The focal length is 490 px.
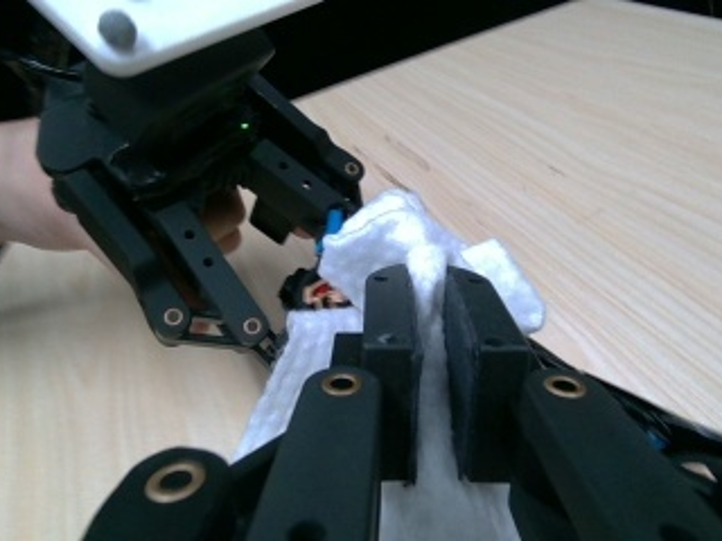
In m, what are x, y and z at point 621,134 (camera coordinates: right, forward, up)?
(0.164, 0.303, 0.086)

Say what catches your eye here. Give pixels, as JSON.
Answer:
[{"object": "white wipe", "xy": [409, 264]}]

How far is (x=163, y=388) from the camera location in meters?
0.219

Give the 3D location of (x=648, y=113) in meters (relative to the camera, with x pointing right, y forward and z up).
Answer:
(0.189, 0.315, 0.103)

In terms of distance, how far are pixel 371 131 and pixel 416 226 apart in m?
0.252

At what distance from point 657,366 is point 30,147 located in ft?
0.792

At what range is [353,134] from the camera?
363 millimetres

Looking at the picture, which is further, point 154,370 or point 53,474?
point 154,370

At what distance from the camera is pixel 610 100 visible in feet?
1.102

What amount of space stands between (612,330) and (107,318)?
0.244 m

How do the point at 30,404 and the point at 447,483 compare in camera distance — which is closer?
the point at 447,483

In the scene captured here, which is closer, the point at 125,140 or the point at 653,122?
the point at 125,140

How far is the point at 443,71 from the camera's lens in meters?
0.420

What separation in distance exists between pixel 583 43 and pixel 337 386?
1.465 ft

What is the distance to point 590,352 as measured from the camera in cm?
19.4

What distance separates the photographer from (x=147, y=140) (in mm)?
136

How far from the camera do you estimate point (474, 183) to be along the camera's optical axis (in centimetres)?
29.2

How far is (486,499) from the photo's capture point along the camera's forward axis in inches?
3.11
